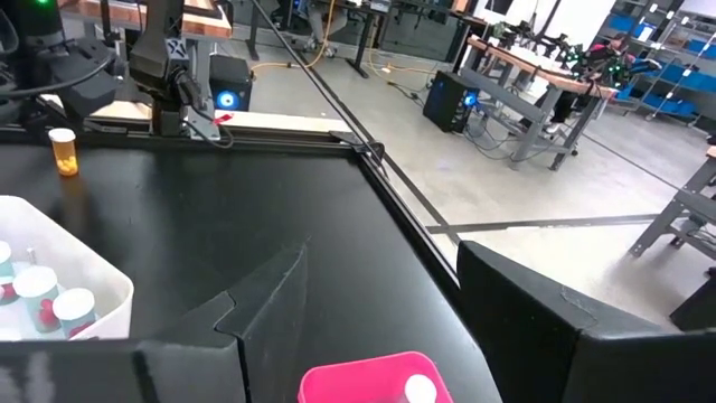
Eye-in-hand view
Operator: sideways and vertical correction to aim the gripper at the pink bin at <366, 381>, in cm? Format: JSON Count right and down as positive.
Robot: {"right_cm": -0.2, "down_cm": 20.6}
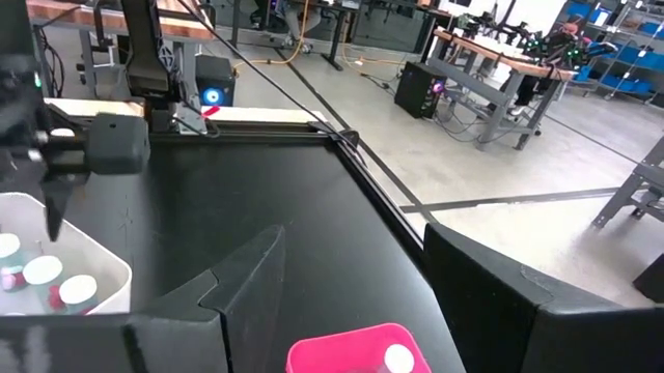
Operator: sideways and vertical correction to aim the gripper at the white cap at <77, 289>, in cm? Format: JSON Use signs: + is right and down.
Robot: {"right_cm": -23.8, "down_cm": 13.9}
